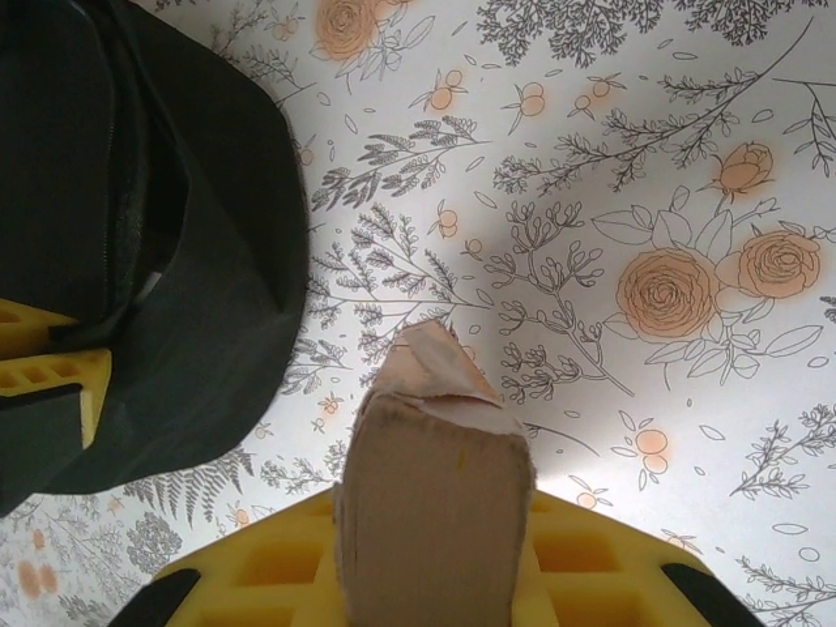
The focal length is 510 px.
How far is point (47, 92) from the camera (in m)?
0.273
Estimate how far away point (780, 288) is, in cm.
19.7
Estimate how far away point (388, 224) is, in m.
0.277
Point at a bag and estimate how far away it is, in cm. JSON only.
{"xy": [154, 222], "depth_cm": 22.3}
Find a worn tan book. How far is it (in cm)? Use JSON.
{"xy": [434, 495], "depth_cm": 5.2}
